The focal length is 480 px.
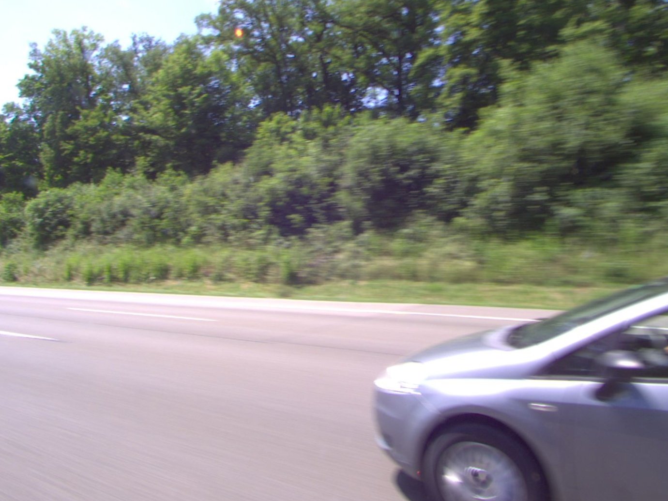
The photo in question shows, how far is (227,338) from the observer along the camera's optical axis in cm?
910

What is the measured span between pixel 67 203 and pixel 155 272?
52.8 ft

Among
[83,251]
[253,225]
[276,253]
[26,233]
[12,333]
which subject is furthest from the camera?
[26,233]

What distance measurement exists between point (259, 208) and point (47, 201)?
2150 centimetres

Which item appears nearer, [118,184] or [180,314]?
[180,314]

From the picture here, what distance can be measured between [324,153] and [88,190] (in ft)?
87.5

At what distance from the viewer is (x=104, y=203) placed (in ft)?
119

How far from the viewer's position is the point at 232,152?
139 feet

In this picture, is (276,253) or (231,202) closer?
(276,253)

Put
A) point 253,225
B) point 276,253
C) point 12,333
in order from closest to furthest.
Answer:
point 12,333 < point 276,253 < point 253,225

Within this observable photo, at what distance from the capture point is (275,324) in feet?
36.3

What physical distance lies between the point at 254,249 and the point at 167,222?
843 cm

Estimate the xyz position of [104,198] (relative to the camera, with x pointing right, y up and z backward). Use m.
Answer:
(-18.98, 4.12, -38.67)

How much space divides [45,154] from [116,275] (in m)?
31.8

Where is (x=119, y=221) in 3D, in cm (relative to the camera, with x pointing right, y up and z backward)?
(-1536, 197, -3352)

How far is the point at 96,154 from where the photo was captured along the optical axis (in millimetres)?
50205

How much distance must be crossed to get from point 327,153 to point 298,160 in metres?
2.19

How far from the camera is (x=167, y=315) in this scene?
1290 centimetres

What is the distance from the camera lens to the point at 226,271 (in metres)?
25.2

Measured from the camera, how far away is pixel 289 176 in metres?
26.4

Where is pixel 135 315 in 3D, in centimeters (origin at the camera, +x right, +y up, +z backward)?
(-548, -171, -1293)

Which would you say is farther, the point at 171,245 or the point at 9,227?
the point at 9,227

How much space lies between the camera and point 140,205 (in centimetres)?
3456
